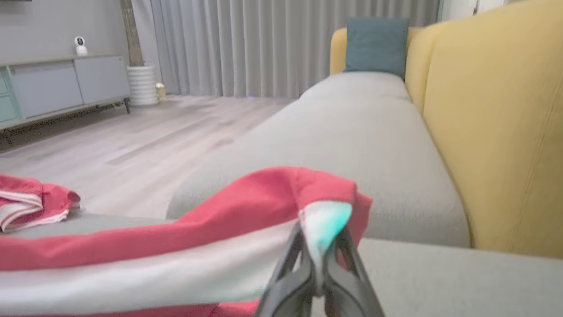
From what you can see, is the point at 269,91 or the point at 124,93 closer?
the point at 124,93

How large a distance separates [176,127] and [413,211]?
7.617 ft

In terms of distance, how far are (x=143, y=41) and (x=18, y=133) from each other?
1601mm

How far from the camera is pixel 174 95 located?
4.19 m

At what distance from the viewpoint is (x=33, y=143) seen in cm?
233.4

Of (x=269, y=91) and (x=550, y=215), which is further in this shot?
(x=269, y=91)

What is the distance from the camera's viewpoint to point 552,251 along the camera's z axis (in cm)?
41.7

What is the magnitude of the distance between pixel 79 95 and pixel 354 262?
3020 millimetres

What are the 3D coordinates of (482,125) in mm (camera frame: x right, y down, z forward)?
(358, -61, 577)

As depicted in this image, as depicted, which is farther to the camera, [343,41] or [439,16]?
[439,16]

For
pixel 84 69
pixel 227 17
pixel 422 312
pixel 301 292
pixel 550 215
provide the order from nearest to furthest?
pixel 301 292 < pixel 422 312 < pixel 550 215 < pixel 84 69 < pixel 227 17

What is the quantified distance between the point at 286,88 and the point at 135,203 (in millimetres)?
2704

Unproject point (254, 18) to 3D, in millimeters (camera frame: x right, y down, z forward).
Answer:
(-266, -1437, 3710)

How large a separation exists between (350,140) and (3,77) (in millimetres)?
2272

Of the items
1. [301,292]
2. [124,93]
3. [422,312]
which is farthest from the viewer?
[124,93]

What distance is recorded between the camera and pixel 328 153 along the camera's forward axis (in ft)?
2.36

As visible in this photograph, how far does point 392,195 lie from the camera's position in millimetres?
560

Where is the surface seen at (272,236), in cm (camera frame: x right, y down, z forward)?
(-0.3, 2.3, 9.9)

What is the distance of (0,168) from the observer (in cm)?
188.9

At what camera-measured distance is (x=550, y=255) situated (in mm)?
418

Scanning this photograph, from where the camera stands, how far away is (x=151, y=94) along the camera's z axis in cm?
349.2

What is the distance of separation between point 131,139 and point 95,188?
82.4cm

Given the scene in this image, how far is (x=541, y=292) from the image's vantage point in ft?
0.90
